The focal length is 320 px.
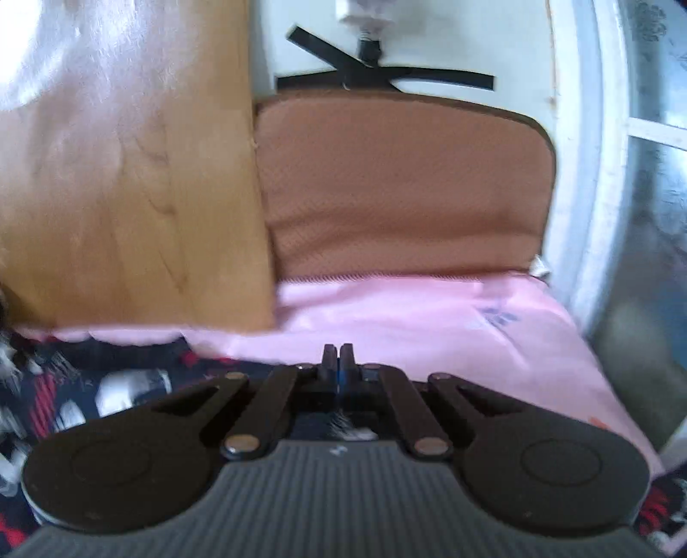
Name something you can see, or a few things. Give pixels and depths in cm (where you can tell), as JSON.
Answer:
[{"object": "power strip", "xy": [365, 8]}, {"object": "brown cushion", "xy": [399, 184], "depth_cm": 20.7}, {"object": "pink sheet", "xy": [451, 326], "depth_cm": 26.2}]

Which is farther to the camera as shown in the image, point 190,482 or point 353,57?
point 353,57

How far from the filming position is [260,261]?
0.691 feet

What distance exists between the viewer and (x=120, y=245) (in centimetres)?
18.7

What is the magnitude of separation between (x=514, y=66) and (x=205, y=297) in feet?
1.02

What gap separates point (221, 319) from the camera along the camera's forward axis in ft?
0.72

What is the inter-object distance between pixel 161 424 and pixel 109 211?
192 millimetres

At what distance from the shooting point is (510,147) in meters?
0.21

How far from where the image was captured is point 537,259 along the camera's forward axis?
0.870 feet

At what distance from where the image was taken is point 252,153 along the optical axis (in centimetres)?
18.1

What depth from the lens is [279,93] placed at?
0.17 meters

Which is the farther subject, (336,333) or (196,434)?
(336,333)

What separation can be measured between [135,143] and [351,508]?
0.754ft

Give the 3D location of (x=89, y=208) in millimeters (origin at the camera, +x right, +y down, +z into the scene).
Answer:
(-190, -65, 169)

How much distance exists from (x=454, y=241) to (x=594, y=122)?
0.760ft

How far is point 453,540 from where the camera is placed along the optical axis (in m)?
0.04

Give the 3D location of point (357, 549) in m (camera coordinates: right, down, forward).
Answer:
(0.001, 0.039, 0.037)

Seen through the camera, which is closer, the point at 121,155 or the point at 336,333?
the point at 121,155
